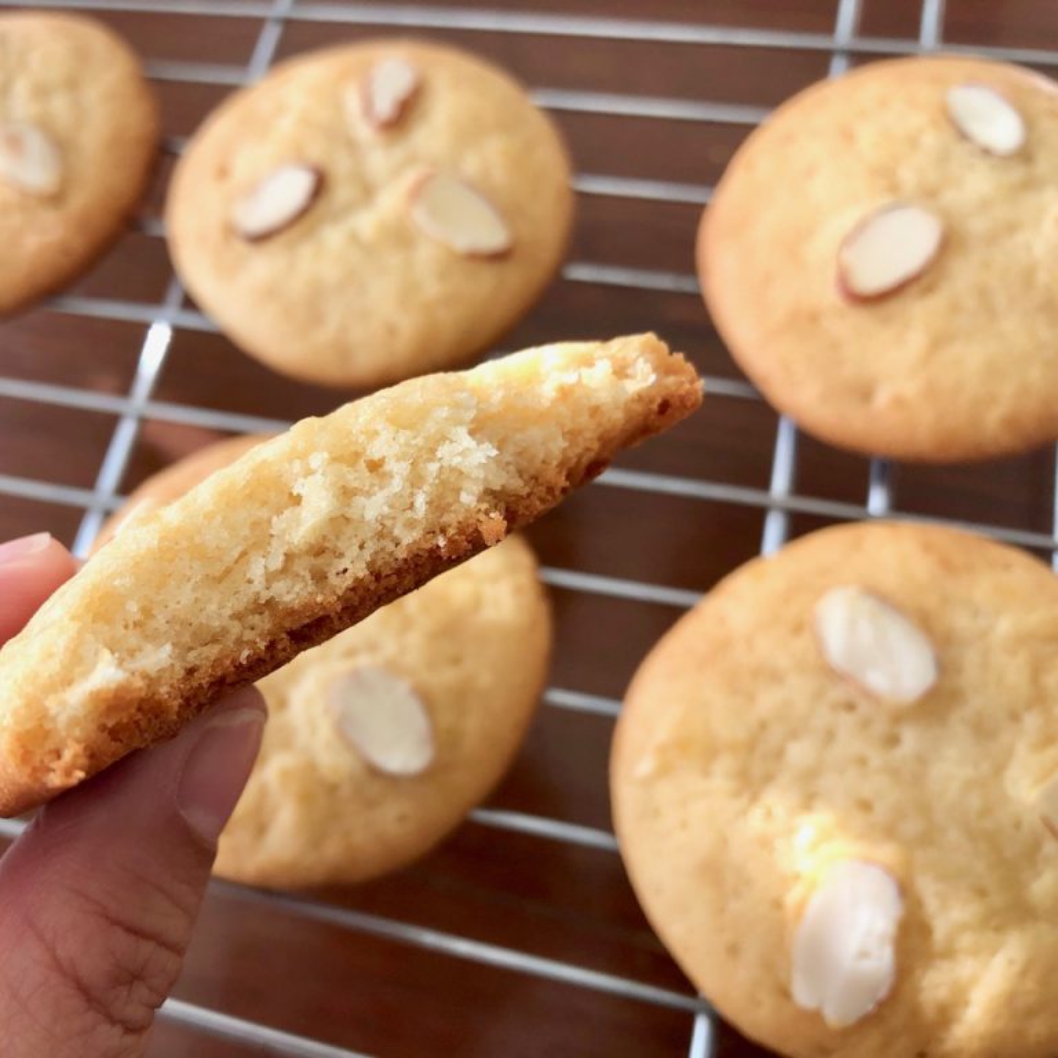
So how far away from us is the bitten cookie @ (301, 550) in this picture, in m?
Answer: 0.14m
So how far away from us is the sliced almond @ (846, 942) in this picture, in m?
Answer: 0.17m
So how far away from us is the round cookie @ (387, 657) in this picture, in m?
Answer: 0.20m
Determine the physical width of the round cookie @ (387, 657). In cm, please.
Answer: 5cm
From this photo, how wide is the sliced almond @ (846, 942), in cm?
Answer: 1cm
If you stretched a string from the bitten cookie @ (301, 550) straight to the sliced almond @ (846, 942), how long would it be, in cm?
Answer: 8cm
